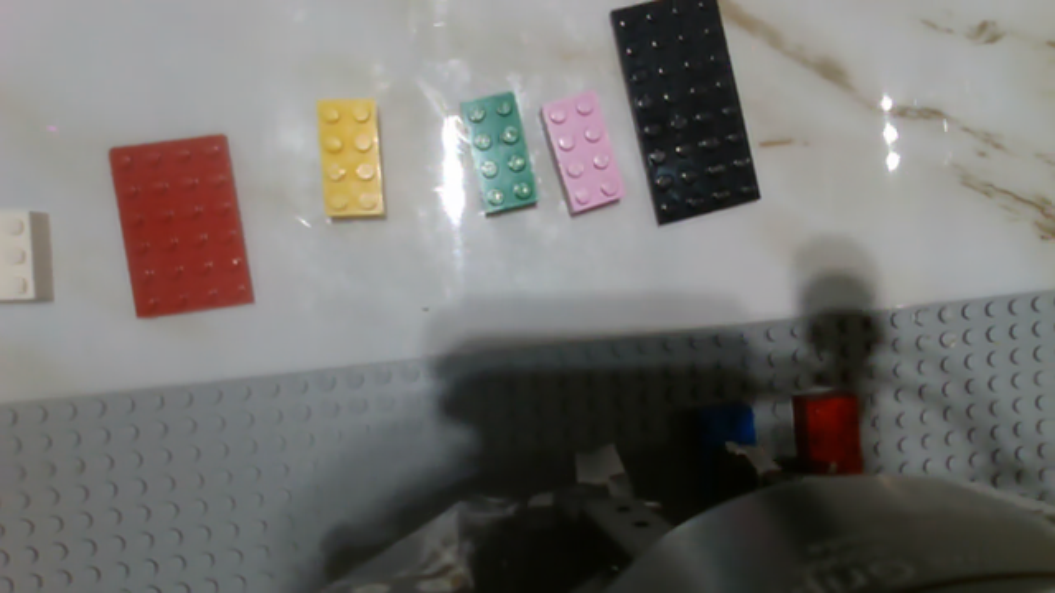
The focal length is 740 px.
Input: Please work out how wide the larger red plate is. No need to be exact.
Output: 3 cm
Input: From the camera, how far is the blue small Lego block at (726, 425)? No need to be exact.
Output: 22 cm
